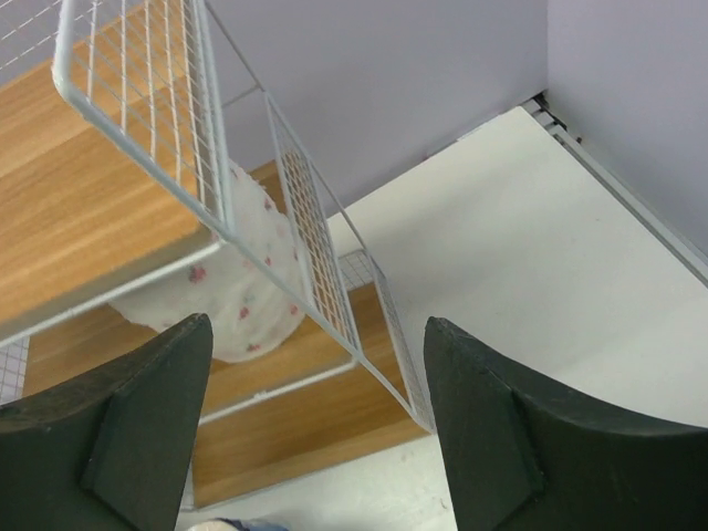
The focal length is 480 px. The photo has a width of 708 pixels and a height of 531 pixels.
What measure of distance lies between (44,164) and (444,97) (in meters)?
0.496

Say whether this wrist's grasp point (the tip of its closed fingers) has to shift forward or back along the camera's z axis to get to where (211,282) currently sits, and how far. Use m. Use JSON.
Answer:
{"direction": "forward", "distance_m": 0.101}

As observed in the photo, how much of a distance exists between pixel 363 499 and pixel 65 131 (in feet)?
1.441

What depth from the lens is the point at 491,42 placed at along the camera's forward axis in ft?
1.871

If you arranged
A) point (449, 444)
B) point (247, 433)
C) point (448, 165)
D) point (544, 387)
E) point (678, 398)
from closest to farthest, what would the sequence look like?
point (544, 387)
point (449, 444)
point (678, 398)
point (247, 433)
point (448, 165)

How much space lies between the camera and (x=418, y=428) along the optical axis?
19.83 inches

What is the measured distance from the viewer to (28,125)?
244mm

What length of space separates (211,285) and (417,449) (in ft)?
1.125

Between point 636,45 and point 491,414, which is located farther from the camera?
point 636,45

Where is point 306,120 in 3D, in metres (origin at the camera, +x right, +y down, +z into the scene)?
(-0.056, -0.169, 0.557)

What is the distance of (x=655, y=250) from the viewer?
51.7cm

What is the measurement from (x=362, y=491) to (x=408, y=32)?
19.34 inches

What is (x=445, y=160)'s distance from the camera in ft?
2.155

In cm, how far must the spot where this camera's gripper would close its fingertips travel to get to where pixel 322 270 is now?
17.8

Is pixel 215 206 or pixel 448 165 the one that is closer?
pixel 215 206

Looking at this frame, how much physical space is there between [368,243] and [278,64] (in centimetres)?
25.1

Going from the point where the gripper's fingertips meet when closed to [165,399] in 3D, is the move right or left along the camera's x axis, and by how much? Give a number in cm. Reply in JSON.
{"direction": "left", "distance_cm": 3.1}

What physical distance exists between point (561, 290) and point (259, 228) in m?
0.380

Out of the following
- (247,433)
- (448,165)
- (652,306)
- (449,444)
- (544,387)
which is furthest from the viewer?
(448,165)

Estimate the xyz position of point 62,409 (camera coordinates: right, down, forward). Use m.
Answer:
(-0.045, 0.022, 0.072)

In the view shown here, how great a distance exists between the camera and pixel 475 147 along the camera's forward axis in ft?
2.133

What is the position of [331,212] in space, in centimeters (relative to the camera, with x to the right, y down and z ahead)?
(-3.3, -7.4, 68.2)

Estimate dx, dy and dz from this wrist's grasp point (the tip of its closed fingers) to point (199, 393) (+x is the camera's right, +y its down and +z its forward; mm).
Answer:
(-33, 19, -13)

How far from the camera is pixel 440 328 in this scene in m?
0.137

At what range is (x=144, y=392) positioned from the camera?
0.308 ft

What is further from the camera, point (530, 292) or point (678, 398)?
point (530, 292)

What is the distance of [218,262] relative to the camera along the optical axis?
0.250 meters
